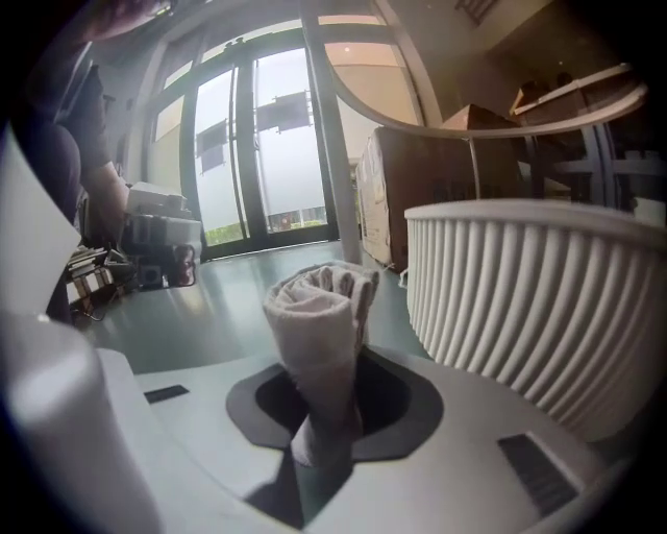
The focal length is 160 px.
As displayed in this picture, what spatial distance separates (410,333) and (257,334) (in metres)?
0.312

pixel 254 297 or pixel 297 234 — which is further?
pixel 297 234

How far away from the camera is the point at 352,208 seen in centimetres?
9.8

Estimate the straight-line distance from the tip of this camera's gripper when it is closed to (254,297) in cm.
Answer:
47.8

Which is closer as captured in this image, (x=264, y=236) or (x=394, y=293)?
(x=394, y=293)

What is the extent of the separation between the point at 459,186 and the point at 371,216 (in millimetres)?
371

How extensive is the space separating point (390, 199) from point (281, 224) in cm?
124.1

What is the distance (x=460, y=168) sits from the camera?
429 millimetres

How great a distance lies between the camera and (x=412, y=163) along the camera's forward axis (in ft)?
1.406

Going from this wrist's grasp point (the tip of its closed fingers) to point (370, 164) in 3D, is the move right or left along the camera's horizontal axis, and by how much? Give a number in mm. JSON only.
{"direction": "right", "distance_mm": 137}

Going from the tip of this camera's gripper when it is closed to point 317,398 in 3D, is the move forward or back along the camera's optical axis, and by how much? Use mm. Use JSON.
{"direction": "back", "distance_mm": 32}

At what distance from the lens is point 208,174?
4.245ft

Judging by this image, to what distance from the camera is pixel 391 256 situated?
0.520 m

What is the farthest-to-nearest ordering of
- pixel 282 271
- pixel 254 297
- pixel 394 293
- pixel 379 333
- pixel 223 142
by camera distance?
pixel 223 142 > pixel 282 271 > pixel 254 297 > pixel 394 293 > pixel 379 333

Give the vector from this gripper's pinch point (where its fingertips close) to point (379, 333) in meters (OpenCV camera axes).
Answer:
(0.088, 0.071, 0.170)

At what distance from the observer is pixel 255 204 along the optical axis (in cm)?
138.0

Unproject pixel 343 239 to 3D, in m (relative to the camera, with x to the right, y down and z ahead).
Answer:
(0.005, -0.018, 0.102)

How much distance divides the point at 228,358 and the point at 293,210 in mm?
1404

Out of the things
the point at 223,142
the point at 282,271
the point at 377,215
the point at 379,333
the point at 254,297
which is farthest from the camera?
the point at 223,142

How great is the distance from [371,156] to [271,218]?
1221mm

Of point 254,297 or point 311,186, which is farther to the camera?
point 311,186

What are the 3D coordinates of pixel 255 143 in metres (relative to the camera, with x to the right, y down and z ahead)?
(-0.789, -1.210, 1.212)

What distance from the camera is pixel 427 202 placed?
46.4 cm

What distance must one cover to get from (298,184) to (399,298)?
55.24 inches

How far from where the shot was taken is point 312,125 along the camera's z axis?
3.931 ft

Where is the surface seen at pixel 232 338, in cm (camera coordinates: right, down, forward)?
(-23.1, 16.0, 29.7)

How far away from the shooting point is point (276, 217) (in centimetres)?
144.4
